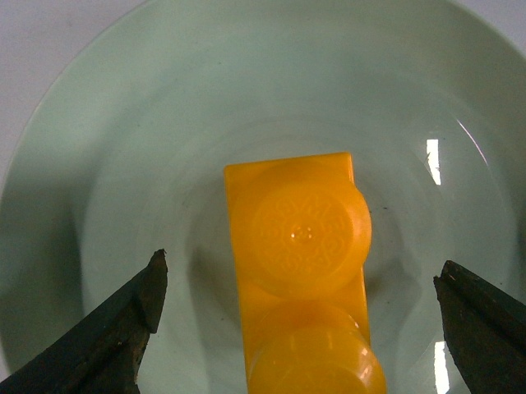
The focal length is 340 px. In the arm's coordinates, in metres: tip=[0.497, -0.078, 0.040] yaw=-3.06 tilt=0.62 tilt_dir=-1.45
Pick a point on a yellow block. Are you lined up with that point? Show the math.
Yellow block: at (300, 263)
Going straight down, the gripper lands at: (299, 279)
Offset right in the image ~ -0.001 m
Offset up in the image ~ 0.007 m
Image right, in the arm's axes = (cos(yaw), sin(yaw)) = (cos(-3.06), sin(-3.06)) = (-0.997, -0.082)
Image up, in the arm's axes = (-sin(yaw), cos(yaw)) = (0.082, -0.997)
Move = offset right * image right + offset up * image up = -0.001 * (-0.997, -0.082) + 0.007 * (0.082, -0.997) = (0.002, -0.007) m
Goal = tip + move = (0.497, -0.078) + (0.002, -0.007) = (0.499, -0.085) m
Length of the move = sqrt(0.002**2 + (-0.007)**2) = 0.007 m
Lined up (within 0.02 m)? 0.007 < 0.02, so yes
